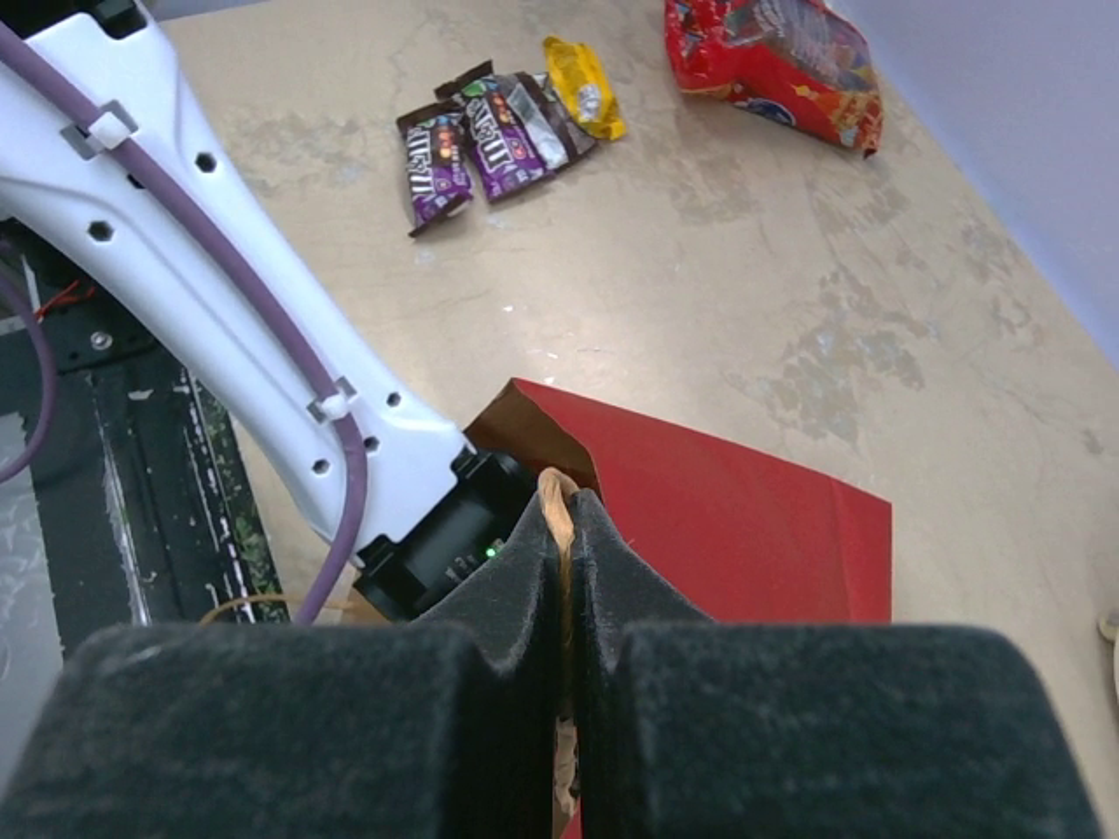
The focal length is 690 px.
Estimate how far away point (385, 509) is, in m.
0.247
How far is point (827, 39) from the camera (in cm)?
60.9
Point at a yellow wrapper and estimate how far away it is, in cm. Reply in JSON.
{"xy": [581, 83], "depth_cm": 61.7}
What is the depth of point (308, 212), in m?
0.572
